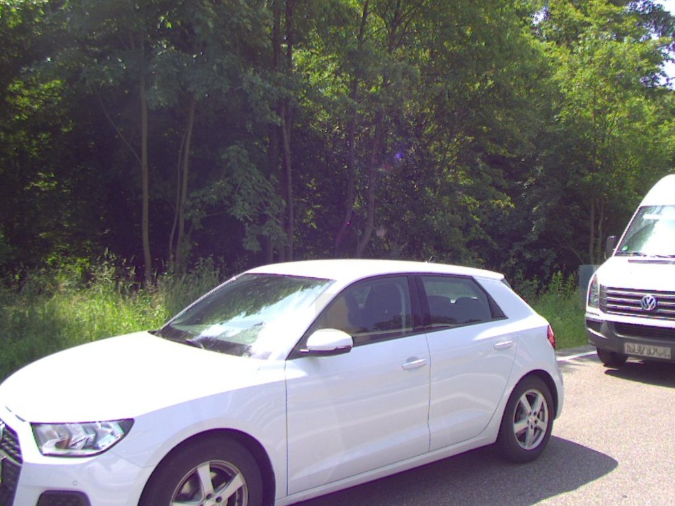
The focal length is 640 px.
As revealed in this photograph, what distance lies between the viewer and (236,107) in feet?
46.7

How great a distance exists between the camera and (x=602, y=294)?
8.15 meters

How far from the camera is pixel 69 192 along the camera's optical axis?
15725 millimetres

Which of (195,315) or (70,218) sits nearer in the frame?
(195,315)

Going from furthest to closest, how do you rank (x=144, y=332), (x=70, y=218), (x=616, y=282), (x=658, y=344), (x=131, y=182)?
(x=131, y=182) → (x=70, y=218) → (x=616, y=282) → (x=658, y=344) → (x=144, y=332)

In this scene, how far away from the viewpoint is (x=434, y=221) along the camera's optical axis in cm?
1707

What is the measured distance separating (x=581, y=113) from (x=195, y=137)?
21.9 meters

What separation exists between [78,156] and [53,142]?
4.17 ft

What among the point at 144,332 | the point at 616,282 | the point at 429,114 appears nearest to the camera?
the point at 144,332

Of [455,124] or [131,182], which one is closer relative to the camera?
[131,182]

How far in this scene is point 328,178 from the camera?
18.7 m

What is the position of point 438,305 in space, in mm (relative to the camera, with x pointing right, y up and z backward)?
(772, -388, -4938)

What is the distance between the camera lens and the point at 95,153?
16970 mm

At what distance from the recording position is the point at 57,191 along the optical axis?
15.5 metres

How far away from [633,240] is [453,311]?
5.13 metres

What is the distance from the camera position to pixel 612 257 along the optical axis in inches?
333

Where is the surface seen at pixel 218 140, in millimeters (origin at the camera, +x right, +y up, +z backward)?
(-3078, 2802, -16519)

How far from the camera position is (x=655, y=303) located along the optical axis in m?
7.37

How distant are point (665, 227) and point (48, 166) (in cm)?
1300

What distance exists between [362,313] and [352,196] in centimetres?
1711

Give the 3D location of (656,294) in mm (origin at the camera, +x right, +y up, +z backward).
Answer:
(3623, -451, -7336)

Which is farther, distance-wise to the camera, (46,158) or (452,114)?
(452,114)

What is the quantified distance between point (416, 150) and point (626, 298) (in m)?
12.8
